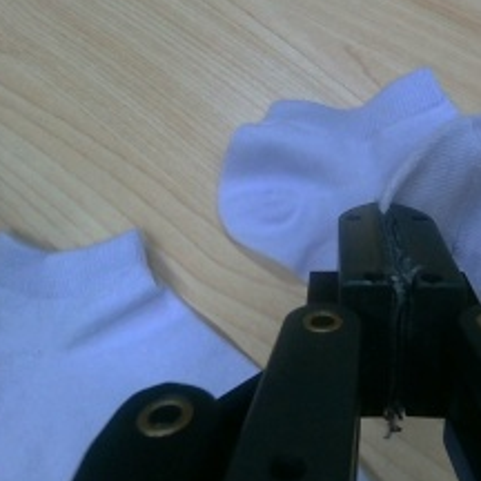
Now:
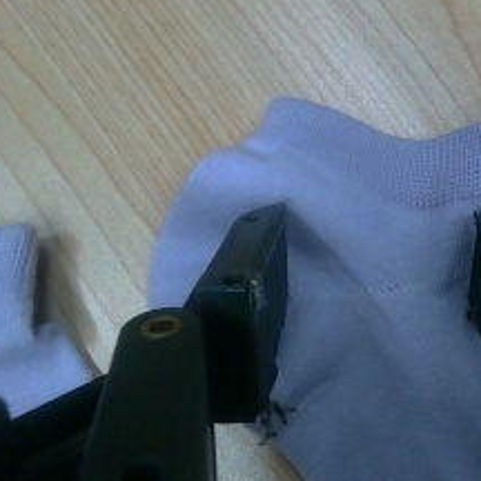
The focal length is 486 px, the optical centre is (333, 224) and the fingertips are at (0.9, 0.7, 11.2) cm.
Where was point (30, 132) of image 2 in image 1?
[123, 184]
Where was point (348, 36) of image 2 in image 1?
[301, 88]
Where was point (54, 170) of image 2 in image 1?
[142, 202]
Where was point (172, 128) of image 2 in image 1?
[208, 163]
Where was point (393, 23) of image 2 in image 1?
[326, 76]
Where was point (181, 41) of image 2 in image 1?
[203, 114]
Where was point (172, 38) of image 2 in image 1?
[197, 114]
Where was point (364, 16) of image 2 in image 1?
[309, 76]
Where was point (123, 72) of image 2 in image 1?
[171, 138]
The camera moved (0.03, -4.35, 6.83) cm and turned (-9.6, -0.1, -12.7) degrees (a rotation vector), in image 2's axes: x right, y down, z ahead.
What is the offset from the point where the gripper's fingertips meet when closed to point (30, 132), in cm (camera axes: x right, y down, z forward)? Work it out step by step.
In image 1: (123, 184)
Lens distortion: small
Corrected for the turn = (123, 184) rotated by (9.6, 0.1, 12.7) degrees = (140, 53)
Shift in x = 140 - 30 = 110 px
Pixels from centre = 140 - 333 = -193 px
Depth = (focal length * move right - pixels from centre * move ahead) / shift = (486 * 0.03 - (-193) * 6.83) / 110 = (14.58 - (-1318.19)) / 110 = 1332.77 / 110 = 12.1 cm
Right of the camera = (x - centre x) * depth / focal length = (30 - 333) * 12.1 / 486 = -7.5 cm
Down from the camera = (y - centre y) * depth / focal length = (132 - 224) * 12.1 / 486 = -2.3 cm
Offset = (right, down, depth) - fingertips = (-7.5, -2.3, 12.1) - (0.9, 0.7, 11.2) = (-8.4, -3.0, 0.9) cm
If I closed now, would that point be between the fingertips? no
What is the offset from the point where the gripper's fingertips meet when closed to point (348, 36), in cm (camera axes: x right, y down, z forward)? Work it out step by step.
In image 1: (301, 88)
Lens distortion: small
Corrected for the turn = (301, 88) rotated by (9.6, 0.1, 12.7) degrees = (342, -8)
Shift in y = -8 - 36 = -44 px
Pixels from centre = -8 - 224 = -232 px
Depth = (focal length * move down - pixels from centre * move ahead) / shift = (486 * (-4.35) - (-232) * 6.83) / (-44) = (-2114.1 - (-1584.56)) / (-44) = -529.54 / (-44) = 12.0 cm
Right of the camera = (x - centre x) * depth / focal length = (348 - 333) * 12.0 / 486 = 0.4 cm
Down from the camera = (y - centre y) * depth / focal length = (36 - 224) * 12.0 / 486 = -4.6 cm
Offset = (right, down, depth) - fingertips = (0.4, -4.6, 12.0) - (0.9, 0.7, 11.2) = (-0.5, -5.3, 0.8) cm
If I closed now, would that point be between the fingertips? no
